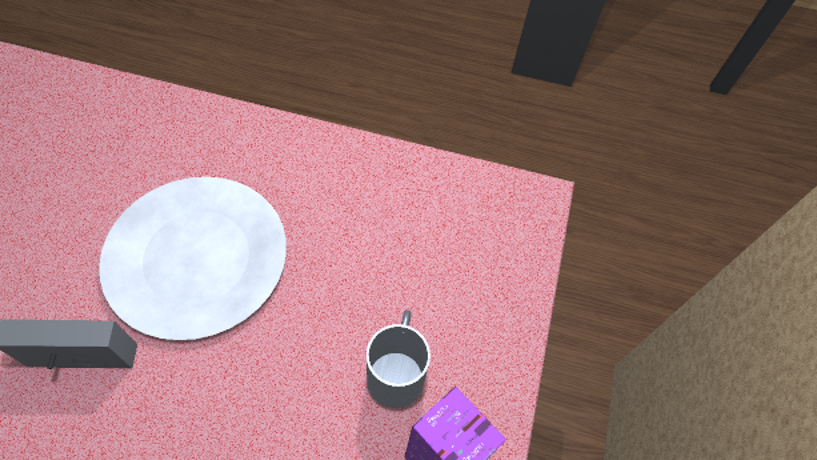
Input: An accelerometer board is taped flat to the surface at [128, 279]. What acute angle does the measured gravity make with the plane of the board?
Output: 77°
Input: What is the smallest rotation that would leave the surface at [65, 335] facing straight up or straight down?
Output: 0°
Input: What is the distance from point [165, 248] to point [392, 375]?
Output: 38.4 centimetres
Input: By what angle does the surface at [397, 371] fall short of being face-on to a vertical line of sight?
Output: 0°
